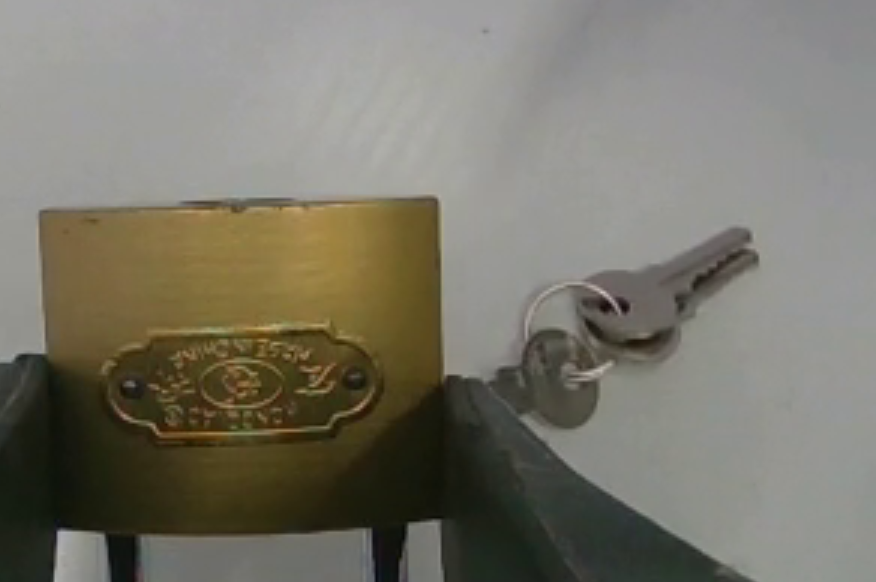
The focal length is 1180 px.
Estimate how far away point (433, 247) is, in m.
0.14
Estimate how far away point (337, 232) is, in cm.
13.7
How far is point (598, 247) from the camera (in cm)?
24.3
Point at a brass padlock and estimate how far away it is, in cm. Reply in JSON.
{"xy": [247, 346], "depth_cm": 13.7}
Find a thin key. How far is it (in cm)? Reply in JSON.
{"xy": [652, 298], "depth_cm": 23.5}
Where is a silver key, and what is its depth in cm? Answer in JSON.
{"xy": [538, 388], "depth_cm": 22.8}
